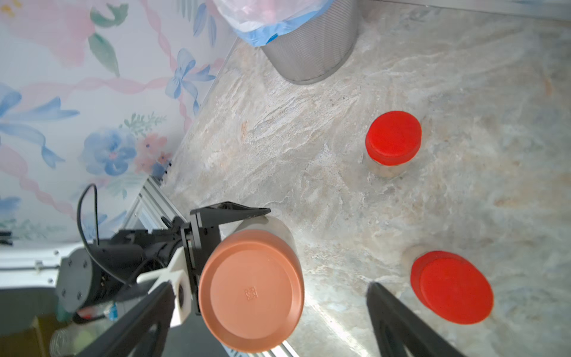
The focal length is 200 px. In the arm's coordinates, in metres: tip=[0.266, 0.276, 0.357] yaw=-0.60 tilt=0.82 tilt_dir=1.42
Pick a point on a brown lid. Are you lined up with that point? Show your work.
Brown lid: pixel (250, 289)
Going straight down, the gripper lands at: (347, 249)
Offset right in the image ≈ -0.042 m
Offset up in the image ≈ -0.012 m
Image right, in the arm's axes = (cos(yaw), sin(yaw)) = (cos(-0.60), sin(-0.60)) = (0.825, -0.565)
Image up, in the arm's axes = (-sin(yaw), cos(yaw)) = (0.565, 0.825)
Move = offset right × image right + offset up × image up = -0.042 × (0.825, -0.565) + (-0.012) × (0.565, 0.825) = (-0.041, 0.014) m
New position = tip + move = (0.266, 0.276) + (-0.041, 0.014) = (0.225, 0.290) m
Distance to move = √((-0.041)² + 0.014²) = 0.043 m
Lined up (within 0.02 m)? 0.043 ≥ 0.02, so no
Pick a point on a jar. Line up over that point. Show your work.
Jar: pixel (393, 139)
Going straight down, the gripper lands at: (347, 249)
Offset right in the image ≈ 0.085 m
Offset up in the image ≈ 0.148 m
Image right, in the arm's axes = (cos(yaw), sin(yaw)) = (cos(-0.60), sin(-0.60)) = (0.825, -0.565)
Image up, in the arm's axes = (-sin(yaw), cos(yaw)) = (0.565, 0.825)
Move = offset right × image right + offset up × image up = 0.085 × (0.825, -0.565) + 0.148 × (0.565, 0.825) = (0.154, 0.074) m
New position = tip + move = (0.266, 0.276) + (0.154, 0.074) = (0.420, 0.350) m
Distance to move = √(0.154² + 0.074²) = 0.171 m
Lined up to begin with (within 0.02 m)? 0.171 ≥ 0.02, so no
